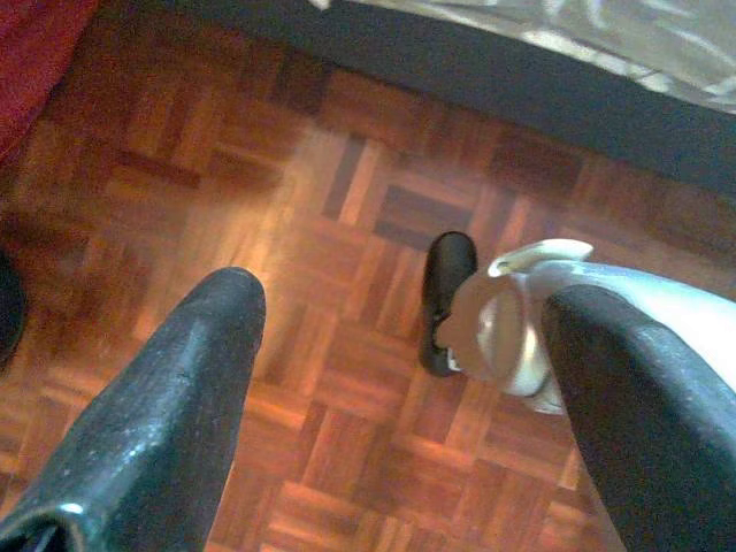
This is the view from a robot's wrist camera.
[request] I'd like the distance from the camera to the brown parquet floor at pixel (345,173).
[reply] Roughly 26in from the viewpoint.
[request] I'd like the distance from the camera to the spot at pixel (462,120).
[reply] Roughly 26in from the viewpoint.
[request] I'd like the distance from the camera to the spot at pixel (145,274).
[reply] Roughly 26in from the viewpoint.
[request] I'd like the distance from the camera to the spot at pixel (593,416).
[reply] Roughly 3in from the viewpoint.
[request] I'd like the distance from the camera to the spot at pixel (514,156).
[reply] Roughly 26in from the viewpoint.
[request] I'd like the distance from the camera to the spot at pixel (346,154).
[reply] Roughly 26in from the viewpoint.
